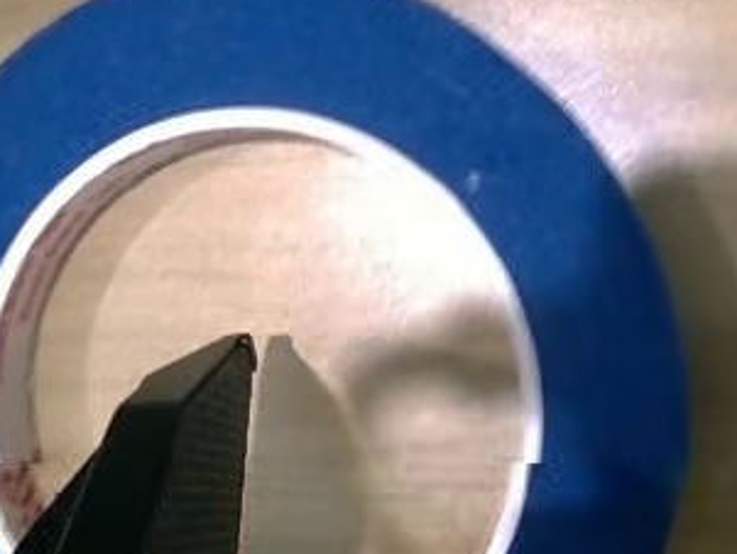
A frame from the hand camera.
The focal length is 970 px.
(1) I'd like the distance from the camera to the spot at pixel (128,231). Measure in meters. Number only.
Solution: 0.167
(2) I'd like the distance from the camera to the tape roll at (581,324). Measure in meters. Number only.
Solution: 0.141
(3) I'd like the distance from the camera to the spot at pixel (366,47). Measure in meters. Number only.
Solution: 0.152
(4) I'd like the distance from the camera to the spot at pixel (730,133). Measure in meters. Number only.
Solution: 0.146
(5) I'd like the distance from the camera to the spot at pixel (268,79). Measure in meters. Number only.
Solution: 0.155
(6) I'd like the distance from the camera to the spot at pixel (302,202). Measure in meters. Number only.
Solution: 0.160
